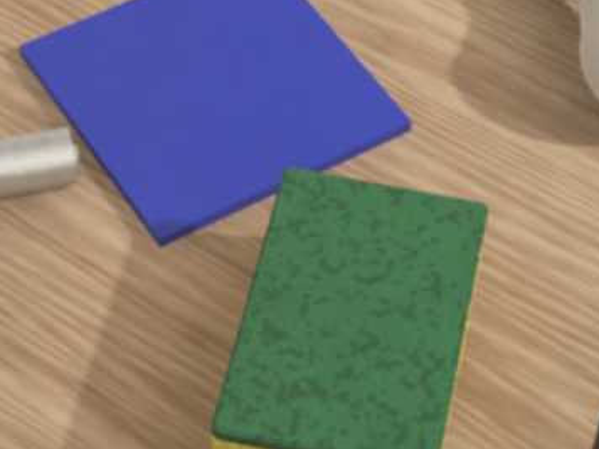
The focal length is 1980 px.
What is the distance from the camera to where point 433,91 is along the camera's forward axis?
658 mm

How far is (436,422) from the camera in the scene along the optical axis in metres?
0.53

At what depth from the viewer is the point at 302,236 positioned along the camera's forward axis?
572 millimetres

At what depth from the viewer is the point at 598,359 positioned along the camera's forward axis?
23.35 inches

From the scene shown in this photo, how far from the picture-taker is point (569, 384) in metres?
0.59

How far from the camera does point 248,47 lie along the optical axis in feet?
2.17
